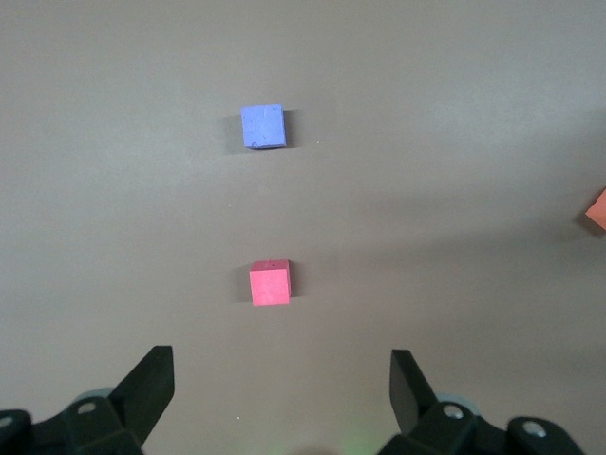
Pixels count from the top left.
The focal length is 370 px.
The distance between the camera and the purple-blue cube near (262, 127) comes out to 21.8 inches.
The distance of the pinkish-red cube near (270, 284) from the purple-blue cube near (262, 127) is about 9.6 inches.
Seen from the camera, the point at (369, 276) lies at a depth of 25.5 inches.
